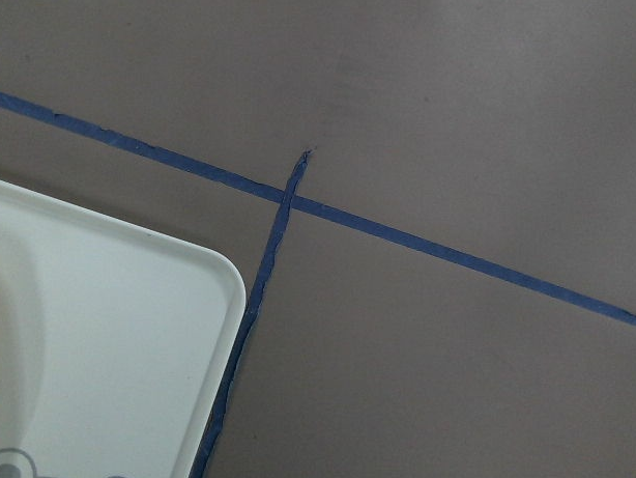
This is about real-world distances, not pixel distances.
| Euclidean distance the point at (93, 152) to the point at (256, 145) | 110 mm. |
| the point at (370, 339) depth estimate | 351 mm. |
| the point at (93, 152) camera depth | 326 mm. |
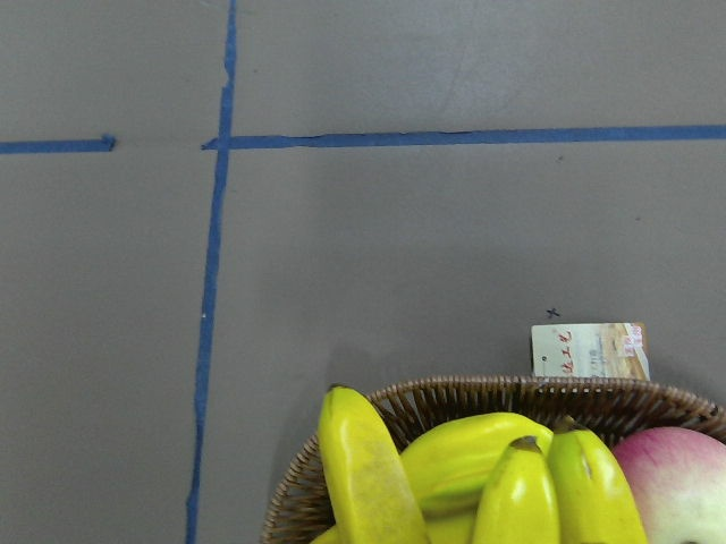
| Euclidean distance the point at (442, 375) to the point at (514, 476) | 113 mm. |
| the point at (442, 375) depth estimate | 350 mm. |
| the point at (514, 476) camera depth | 241 mm. |
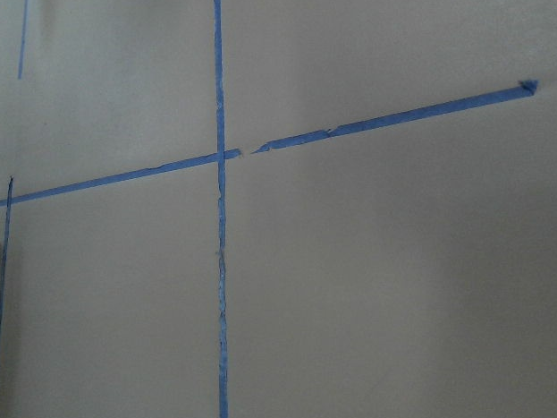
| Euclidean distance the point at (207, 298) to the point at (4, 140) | 487 mm. |
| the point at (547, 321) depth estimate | 306 mm. |
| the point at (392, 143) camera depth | 379 mm. |
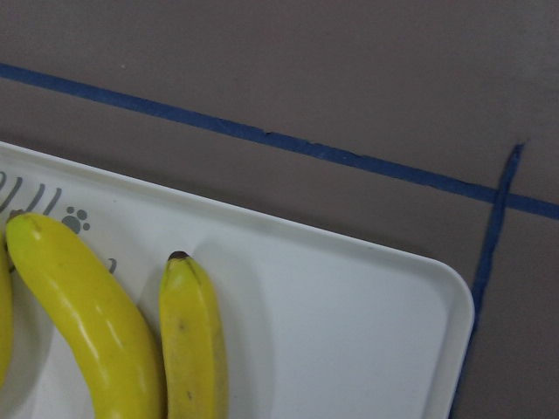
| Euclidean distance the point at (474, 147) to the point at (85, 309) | 268 mm. |
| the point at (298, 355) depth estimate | 266 mm. |
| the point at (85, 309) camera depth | 237 mm. |
